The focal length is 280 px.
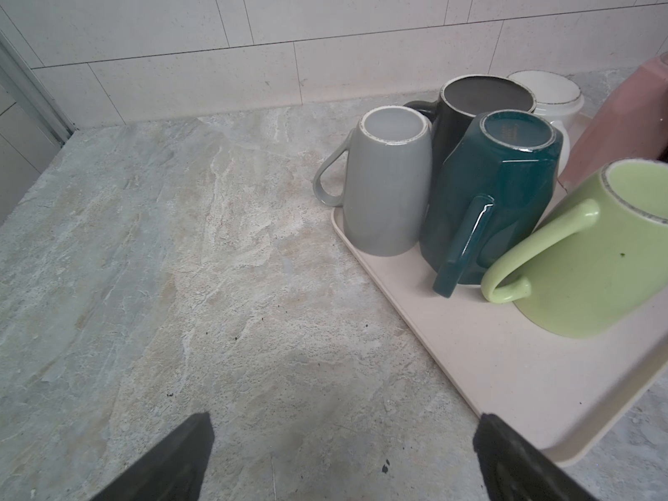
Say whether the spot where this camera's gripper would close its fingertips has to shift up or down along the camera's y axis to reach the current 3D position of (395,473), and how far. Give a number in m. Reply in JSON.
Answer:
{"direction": "down", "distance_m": 0.077}

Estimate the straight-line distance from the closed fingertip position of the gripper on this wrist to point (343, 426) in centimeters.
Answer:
11.3

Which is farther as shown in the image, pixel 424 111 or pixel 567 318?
pixel 424 111

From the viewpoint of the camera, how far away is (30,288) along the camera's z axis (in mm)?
283

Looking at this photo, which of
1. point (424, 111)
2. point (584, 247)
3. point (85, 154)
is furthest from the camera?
point (85, 154)

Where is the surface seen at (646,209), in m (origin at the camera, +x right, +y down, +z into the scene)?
(0.186, -0.022, 0.162)

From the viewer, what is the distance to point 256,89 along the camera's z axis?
49.1cm

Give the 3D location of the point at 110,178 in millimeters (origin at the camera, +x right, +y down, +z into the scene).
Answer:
(-295, -88, 386)

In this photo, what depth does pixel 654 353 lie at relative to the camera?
0.649 feet

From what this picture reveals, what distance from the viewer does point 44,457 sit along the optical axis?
0.191 meters

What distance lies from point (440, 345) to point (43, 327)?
1.137ft

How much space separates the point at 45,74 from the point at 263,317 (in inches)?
20.46

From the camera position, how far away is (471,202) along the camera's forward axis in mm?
192

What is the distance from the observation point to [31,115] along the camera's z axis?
0.458m

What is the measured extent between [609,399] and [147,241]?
0.425m

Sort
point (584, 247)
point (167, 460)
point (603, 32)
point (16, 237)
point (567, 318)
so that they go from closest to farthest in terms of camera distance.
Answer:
point (167, 460)
point (584, 247)
point (567, 318)
point (16, 237)
point (603, 32)

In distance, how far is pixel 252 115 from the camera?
46.5cm

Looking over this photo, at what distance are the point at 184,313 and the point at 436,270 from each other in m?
0.231

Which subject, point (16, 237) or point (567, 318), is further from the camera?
point (16, 237)

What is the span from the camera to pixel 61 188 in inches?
14.97

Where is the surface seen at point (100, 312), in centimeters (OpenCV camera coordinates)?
(-21.3, 5.3, 26.0)

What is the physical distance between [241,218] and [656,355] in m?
0.381

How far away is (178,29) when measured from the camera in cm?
42.8

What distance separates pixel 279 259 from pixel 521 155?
21.2cm

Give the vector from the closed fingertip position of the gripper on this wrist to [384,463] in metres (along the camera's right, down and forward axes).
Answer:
(0.031, 0.073, 0.082)

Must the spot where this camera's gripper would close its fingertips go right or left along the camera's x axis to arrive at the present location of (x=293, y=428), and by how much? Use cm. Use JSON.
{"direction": "left", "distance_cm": 3.0}

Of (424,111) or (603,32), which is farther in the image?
(603,32)
